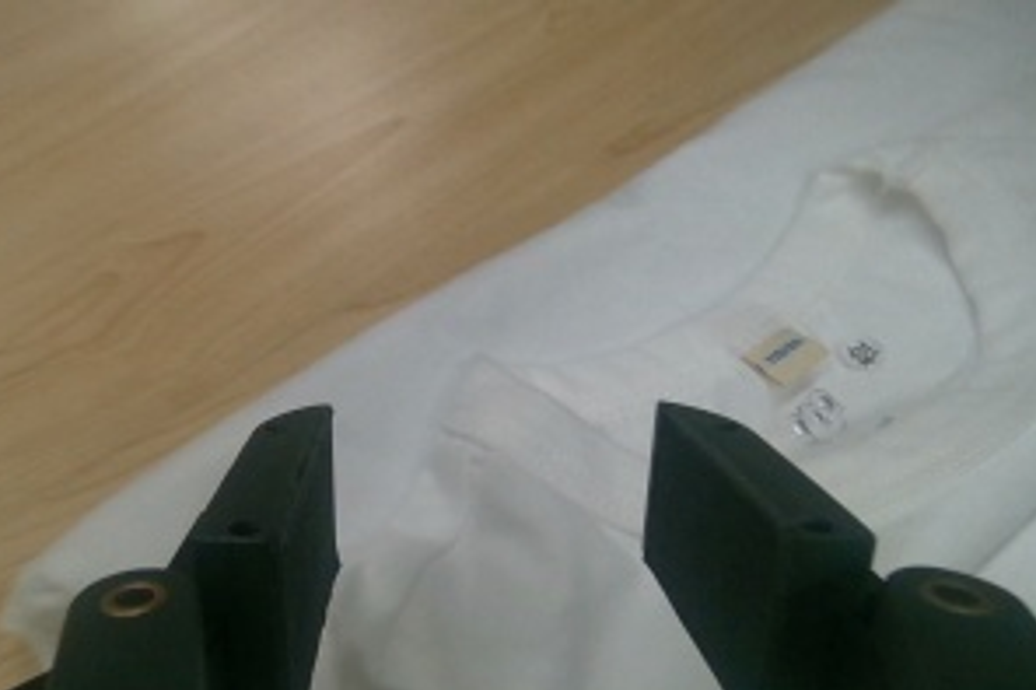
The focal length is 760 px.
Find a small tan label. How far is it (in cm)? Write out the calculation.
Pixel: (785, 359)
Edge pixels: (767, 336), (806, 376)
Span in pixels = √((806 − 767)² + (376 − 336)²) = 56 px
Real span ≈ 1.3 cm
Depth = focal length × real span / span in pixels = 760 × 1.3 / 56 = 17.6 cm
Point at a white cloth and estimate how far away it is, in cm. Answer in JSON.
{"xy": [911, 208], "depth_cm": 20.1}
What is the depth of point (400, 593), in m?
0.149
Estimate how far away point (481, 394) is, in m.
0.173
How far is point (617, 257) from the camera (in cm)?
19.7
